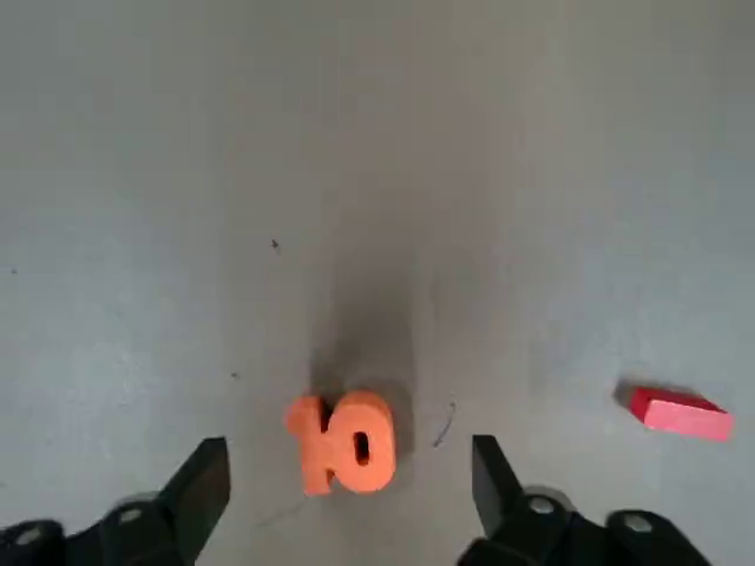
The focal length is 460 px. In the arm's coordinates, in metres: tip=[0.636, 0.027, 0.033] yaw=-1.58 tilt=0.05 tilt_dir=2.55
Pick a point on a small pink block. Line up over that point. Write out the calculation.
Small pink block: pixel (682, 413)
Spot straight below the gripper: (357, 423)
Offset right in the picture ≈ 0.121 m
Offset up in the picture ≈ 0.004 m
Picture right, in the arm's axes = (cos(yaw), sin(yaw)) = (cos(-1.58), sin(-1.58)) = (-0.009, -1.000)
Picture up, in the arm's axes = (-sin(yaw), cos(yaw)) = (1.000, -0.009)
Move = offset right × picture right + offset up × picture up = 0.121 × (-0.009, -1.000) + 0.004 × (1.000, -0.009) = (0.003, -0.121) m
Target = tip + move = (0.636, 0.027) + (0.003, -0.121) = (0.639, -0.094) m
Distance to move = √(0.003² + (-0.121)²) = 0.121 m
Lined up before moving (within 0.02 m)? 0.121 ≥ 0.02, so no
